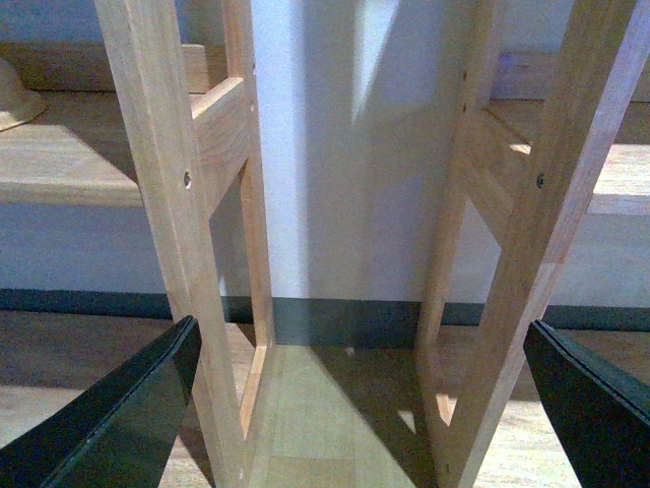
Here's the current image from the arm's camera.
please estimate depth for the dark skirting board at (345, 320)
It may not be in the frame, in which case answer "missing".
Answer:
27.6 inches or so.
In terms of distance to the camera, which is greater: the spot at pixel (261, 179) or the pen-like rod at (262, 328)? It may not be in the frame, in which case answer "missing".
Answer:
missing
